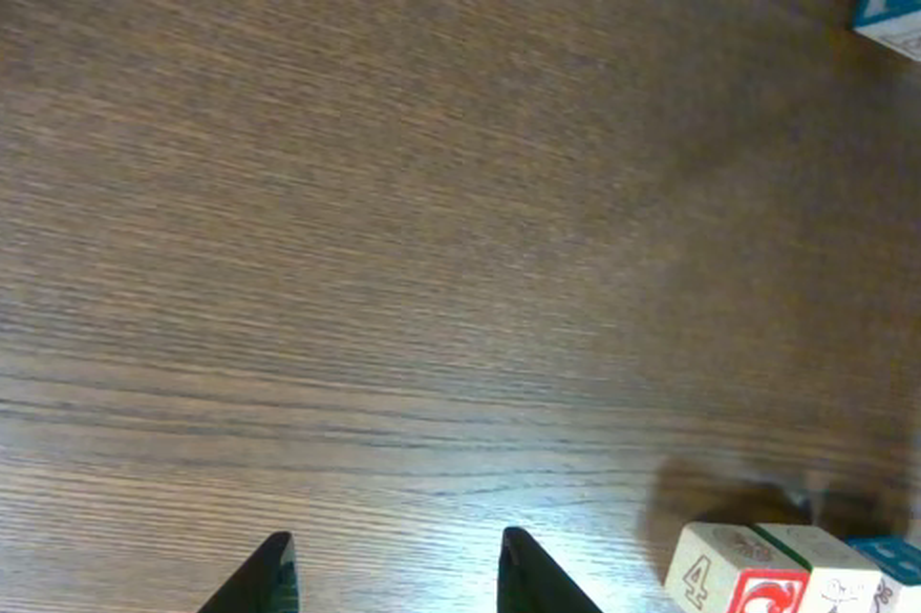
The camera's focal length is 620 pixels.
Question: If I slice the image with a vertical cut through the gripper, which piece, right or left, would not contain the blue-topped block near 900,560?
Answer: left

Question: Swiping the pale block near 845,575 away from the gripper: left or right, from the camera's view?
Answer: right

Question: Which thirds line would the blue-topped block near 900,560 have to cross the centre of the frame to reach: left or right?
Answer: left

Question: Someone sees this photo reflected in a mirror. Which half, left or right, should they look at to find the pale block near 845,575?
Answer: left

